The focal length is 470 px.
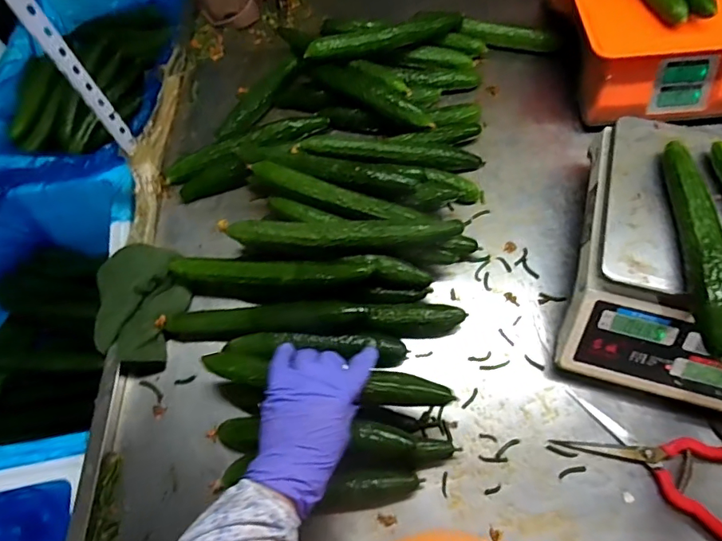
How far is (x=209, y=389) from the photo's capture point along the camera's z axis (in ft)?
1.837

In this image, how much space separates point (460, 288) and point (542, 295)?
0.342 ft

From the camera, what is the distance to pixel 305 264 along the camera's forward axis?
1.824 feet

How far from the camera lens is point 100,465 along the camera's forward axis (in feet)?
1.709

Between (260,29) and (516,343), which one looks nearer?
(516,343)

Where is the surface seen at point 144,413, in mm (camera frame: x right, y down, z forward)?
(-256, 169, 555)

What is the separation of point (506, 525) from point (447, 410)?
12.9 centimetres

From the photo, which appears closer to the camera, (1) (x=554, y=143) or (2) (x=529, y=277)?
(2) (x=529, y=277)

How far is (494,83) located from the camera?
2.419 feet

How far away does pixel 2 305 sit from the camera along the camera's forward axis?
33.53 inches

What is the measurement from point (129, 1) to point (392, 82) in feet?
2.142

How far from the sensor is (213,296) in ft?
2.006

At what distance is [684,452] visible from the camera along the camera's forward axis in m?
0.510

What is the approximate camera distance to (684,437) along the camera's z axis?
514mm

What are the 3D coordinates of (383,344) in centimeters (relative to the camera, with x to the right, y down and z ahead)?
(2.6, 8.7, 54.9)

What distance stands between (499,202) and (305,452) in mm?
441

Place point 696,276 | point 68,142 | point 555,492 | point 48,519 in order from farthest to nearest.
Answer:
point 68,142 → point 48,519 → point 555,492 → point 696,276

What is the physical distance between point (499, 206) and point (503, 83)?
0.216 m

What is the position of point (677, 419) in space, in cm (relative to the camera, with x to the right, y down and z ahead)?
(35.9, 16.9, 53.3)

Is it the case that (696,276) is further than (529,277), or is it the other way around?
(529,277)

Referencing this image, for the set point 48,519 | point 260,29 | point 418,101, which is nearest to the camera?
point 48,519

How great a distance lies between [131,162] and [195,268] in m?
0.196

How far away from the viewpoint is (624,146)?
555 millimetres
